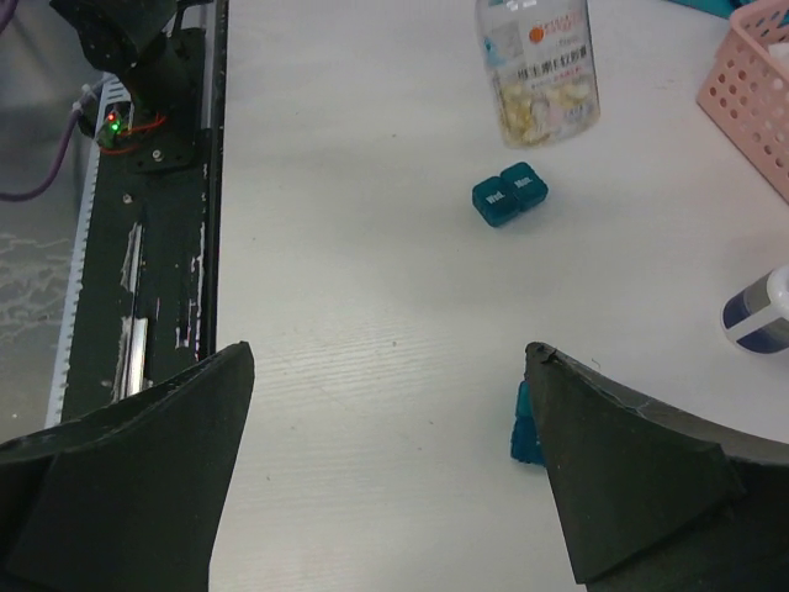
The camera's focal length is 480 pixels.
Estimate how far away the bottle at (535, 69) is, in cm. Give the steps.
True span ≈ 4.9 cm
Edge pixels: (488, 75), (594, 62)
Apparent span = √((594 − 488)² + (75 − 62)²) = 107 px
Distance from the camera = focal length × true span ÷ apparent span = 480 × 4.9 ÷ 107 = 22.0 cm
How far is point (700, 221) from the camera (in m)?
0.413
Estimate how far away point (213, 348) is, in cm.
40.6
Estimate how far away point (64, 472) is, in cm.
6.4
